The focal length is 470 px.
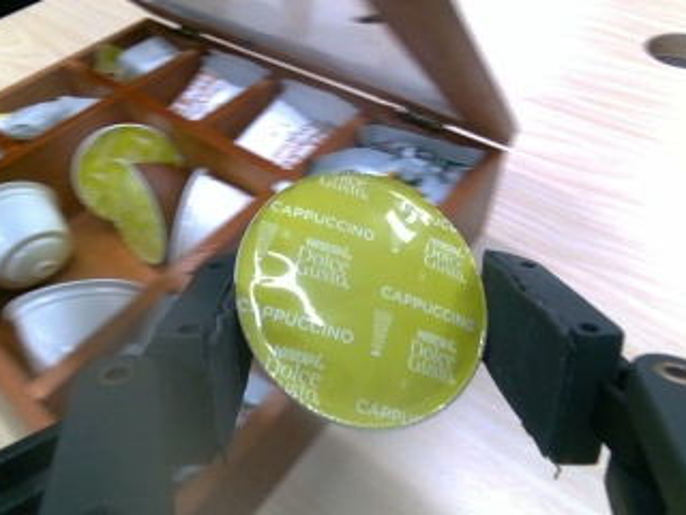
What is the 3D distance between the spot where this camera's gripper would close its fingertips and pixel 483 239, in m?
0.14

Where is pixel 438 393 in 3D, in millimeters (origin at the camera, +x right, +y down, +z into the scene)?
(17, 25, 85)

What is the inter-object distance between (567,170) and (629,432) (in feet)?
0.74

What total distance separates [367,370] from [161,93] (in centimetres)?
24.1

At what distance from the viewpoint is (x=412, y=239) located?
0.09m

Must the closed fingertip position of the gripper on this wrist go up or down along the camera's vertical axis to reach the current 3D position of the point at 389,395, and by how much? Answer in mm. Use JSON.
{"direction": "down", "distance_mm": 18}

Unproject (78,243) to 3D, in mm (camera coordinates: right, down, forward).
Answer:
(-144, -8, 248)

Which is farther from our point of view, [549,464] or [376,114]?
[376,114]

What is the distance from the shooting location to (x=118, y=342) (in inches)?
6.16

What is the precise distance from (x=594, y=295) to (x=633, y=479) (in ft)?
0.55

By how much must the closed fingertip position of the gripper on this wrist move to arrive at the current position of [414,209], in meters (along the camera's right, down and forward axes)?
(0.009, -0.016, -0.021)

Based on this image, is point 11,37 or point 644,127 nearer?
point 644,127

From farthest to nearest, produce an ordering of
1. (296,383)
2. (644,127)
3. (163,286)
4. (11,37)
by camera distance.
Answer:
1. (11,37)
2. (644,127)
3. (163,286)
4. (296,383)

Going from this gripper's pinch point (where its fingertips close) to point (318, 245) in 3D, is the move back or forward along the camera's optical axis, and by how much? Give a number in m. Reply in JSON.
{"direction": "back", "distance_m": 0.027}

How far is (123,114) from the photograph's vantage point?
25.4 cm

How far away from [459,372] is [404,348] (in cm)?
1.2

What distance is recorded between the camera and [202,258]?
173 mm

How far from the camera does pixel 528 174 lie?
10.33 inches

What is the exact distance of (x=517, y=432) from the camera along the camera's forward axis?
0.592 feet

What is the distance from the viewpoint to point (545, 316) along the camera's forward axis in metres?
0.08

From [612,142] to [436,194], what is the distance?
0.472ft

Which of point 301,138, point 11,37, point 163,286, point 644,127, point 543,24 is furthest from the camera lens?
point 11,37

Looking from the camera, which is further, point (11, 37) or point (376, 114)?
point (11, 37)

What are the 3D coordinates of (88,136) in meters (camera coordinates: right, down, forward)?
(-0.136, -0.065, 0.244)

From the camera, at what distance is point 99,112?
244 mm

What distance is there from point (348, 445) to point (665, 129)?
0.26m

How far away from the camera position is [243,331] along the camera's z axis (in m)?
0.09
